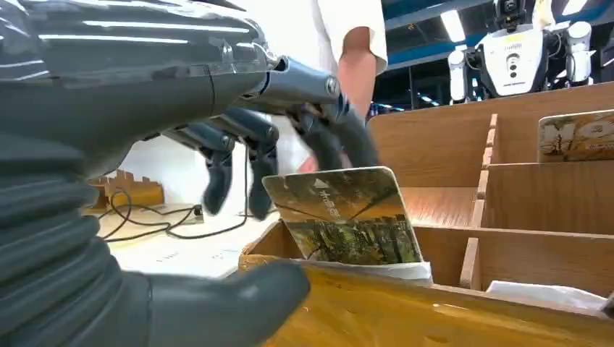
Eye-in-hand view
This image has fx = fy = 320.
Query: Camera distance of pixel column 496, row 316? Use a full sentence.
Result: Relative to the camera, pixel column 496, row 316 sits at a depth of 3.6 inches.
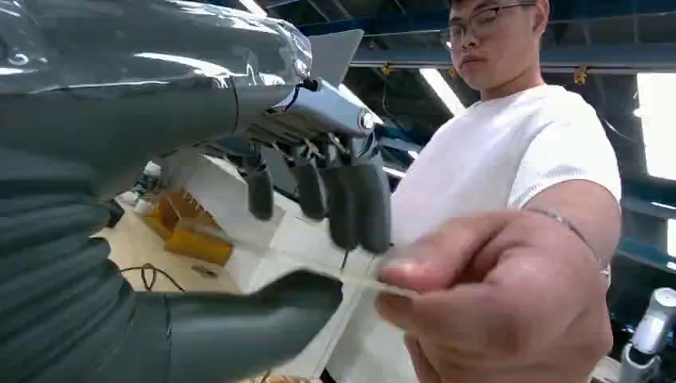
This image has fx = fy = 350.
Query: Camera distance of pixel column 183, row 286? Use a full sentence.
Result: Relative to the camera, pixel column 183, row 286 sits at a depth of 23.8 inches.
